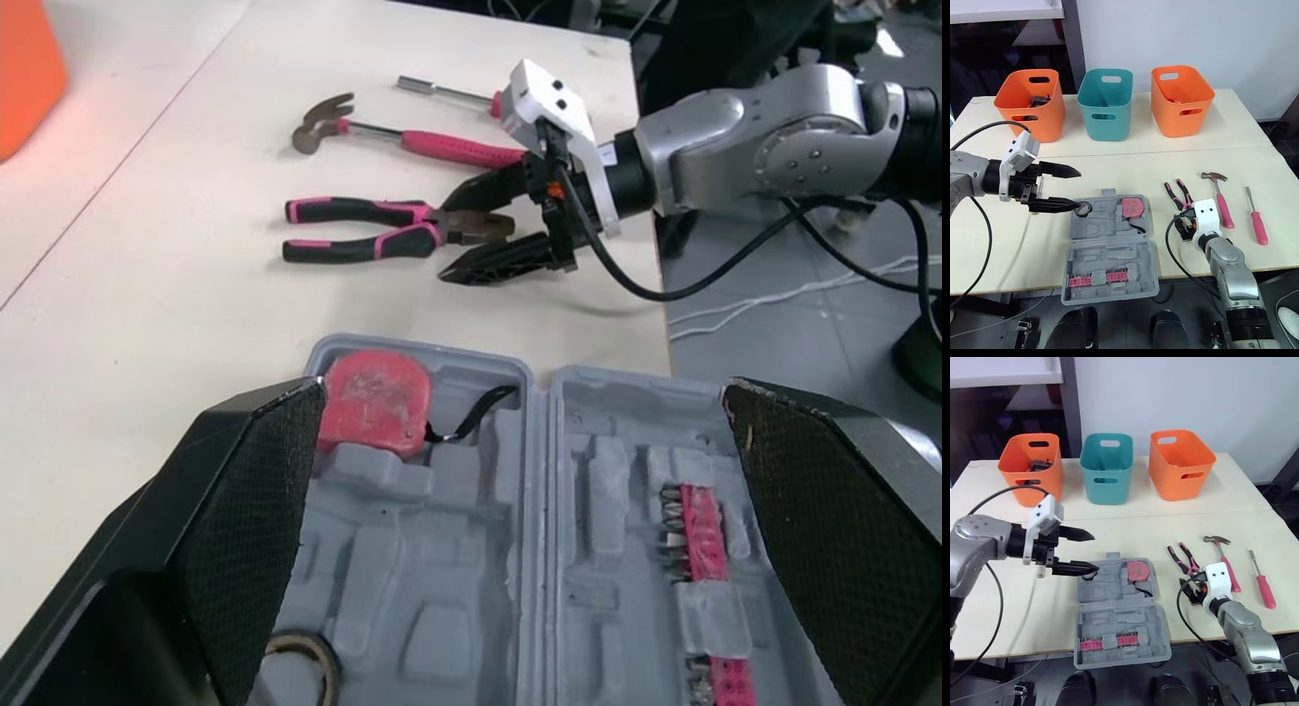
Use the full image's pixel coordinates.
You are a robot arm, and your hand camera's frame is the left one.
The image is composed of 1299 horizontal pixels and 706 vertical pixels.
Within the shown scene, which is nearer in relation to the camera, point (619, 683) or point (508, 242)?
point (619, 683)

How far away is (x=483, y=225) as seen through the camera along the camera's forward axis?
39.5 cm

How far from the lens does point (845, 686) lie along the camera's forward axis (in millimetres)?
69

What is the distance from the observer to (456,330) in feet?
1.165

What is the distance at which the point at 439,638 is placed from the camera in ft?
0.786

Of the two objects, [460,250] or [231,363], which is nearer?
[231,363]

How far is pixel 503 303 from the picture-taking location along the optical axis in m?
0.372

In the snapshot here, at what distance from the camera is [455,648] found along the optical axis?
237mm

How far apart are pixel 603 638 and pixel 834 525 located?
0.206 meters

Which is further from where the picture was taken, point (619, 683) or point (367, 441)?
point (367, 441)

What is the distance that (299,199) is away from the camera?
0.389 m

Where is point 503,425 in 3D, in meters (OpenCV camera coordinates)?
(0.016, 0.040, 0.298)

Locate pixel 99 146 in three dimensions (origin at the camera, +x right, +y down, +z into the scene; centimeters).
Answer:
(-28.9, -15.6, 44.1)

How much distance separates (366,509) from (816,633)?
8.70 inches

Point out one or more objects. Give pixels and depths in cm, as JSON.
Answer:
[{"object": "tape roll", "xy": [302, 659], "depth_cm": 22.8}]

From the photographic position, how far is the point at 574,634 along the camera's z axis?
24.6 centimetres

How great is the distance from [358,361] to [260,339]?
0.235ft

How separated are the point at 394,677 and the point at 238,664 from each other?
0.189m
